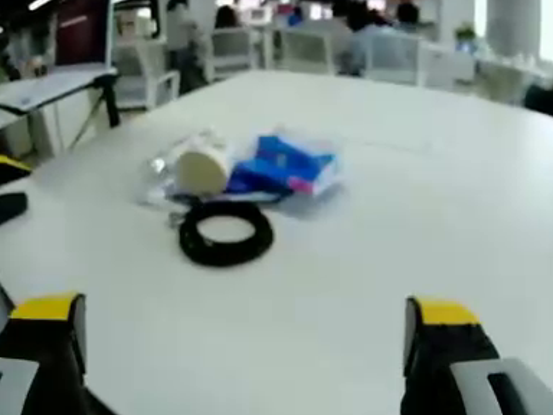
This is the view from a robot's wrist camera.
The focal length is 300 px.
<question>is pixel <432, 170> behind pixel <127, 343> depth-wise
A. Yes B. No</question>
<answer>A</answer>
<question>Estimate the true distance between pixel <163, 262> and pixel <484, 43>.
A. 368.8 centimetres B. 775.7 centimetres</question>
<answer>A</answer>
<question>What margin of depth does pixel <403, 56> have over pixel <163, 262>?
A. 378.0 centimetres B. 174.8 centimetres</question>
<answer>B</answer>
<question>How much distance separates the camera from pixel <13, 273>?
A. 27.1 centimetres B. 97.6 centimetres C. 51.4 centimetres</question>
<answer>A</answer>
<question>From the camera, how far is pixel <484, 43>?
A. 129.8 centimetres B. 69.5 centimetres C. 452.3 centimetres D. 242.3 centimetres</question>
<answer>D</answer>
